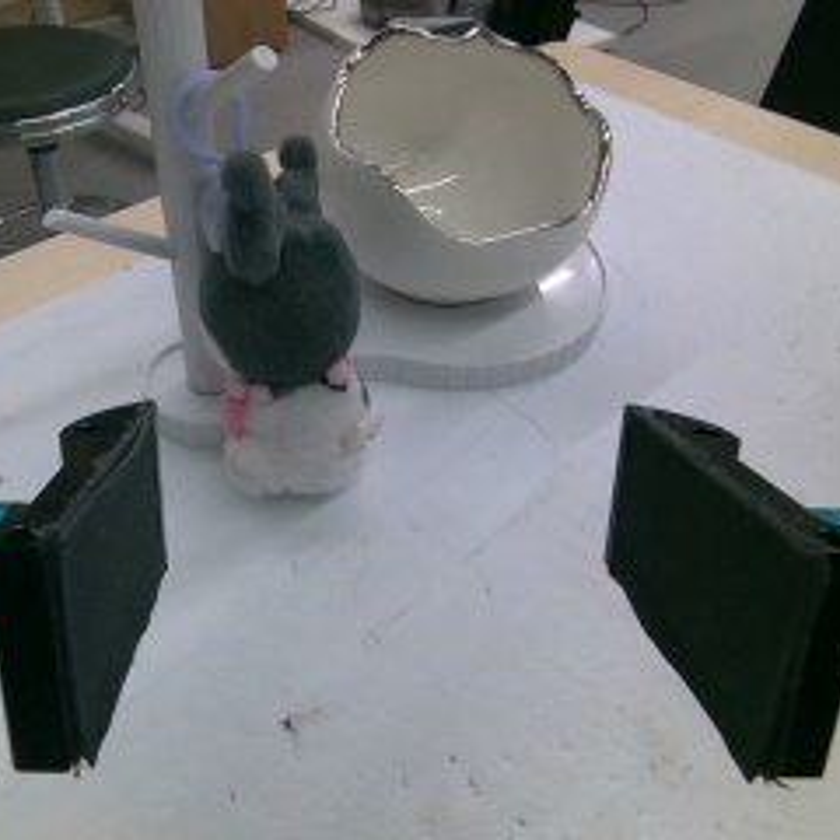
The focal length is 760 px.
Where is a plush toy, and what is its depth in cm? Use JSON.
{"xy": [281, 281], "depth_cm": 24.4}
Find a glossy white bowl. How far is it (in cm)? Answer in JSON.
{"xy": [460, 138], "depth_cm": 38.8}
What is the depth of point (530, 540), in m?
0.29
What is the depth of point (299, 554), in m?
0.28
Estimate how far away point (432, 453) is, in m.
0.32
